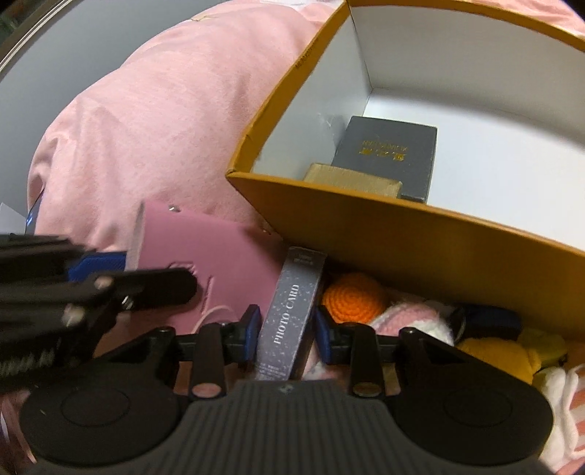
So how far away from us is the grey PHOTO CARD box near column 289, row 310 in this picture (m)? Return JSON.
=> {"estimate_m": 0.143}
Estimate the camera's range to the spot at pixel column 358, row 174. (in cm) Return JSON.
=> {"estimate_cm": 15.9}
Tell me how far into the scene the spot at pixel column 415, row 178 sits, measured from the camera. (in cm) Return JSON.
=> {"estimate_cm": 17.0}
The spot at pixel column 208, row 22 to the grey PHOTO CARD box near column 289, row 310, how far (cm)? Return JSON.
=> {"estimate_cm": 25.0}
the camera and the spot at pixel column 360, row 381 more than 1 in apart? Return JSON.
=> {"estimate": true}
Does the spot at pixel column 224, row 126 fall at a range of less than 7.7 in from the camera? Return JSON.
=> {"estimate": true}
